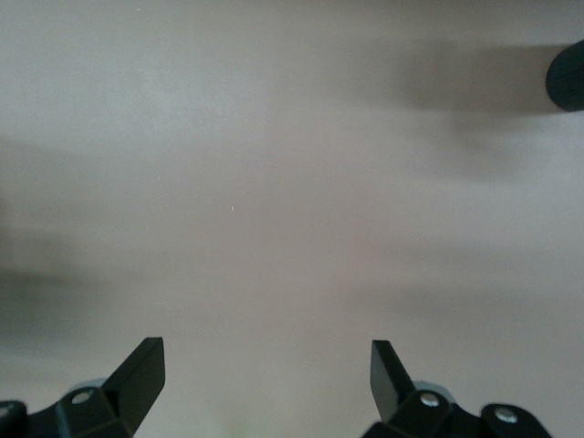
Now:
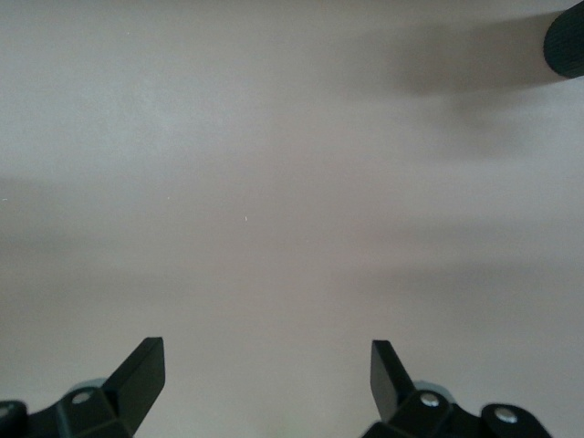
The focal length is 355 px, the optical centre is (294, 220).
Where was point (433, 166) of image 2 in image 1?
[424, 181]
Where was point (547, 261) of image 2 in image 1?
[524, 290]
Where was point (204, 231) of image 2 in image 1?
[190, 215]
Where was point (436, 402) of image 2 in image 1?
on the gripper
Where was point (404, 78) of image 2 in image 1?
[406, 90]
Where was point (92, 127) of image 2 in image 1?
[91, 98]
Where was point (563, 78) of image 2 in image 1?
[562, 111]
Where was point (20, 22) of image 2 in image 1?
out of view
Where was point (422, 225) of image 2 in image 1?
[406, 238]
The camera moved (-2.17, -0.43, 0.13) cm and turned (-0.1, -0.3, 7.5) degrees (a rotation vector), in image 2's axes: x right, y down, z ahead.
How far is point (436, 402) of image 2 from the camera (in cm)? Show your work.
Same point in image 1: it moves with the camera, so can't triangulate
Depth ≈ 10.2 cm
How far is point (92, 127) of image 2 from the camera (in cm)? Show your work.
Same point in image 1: (91, 98)
Lens distortion: small
Corrected for the turn = (91, 98) rotated by (0.1, 0.3, -7.5) degrees = (79, 125)
Shift in x = 79 − 92 = -13 px
Pixels from centre = 79 − 294 = -215 px
Depth = (focal length × move right − pixels from centre × move ahead) / shift = (355 × (-2.17) − (-215) × 0.13) / (-13) = (-770.35 − (-27.95)) / (-13) = -742.4 / (-13) = 57.1 cm
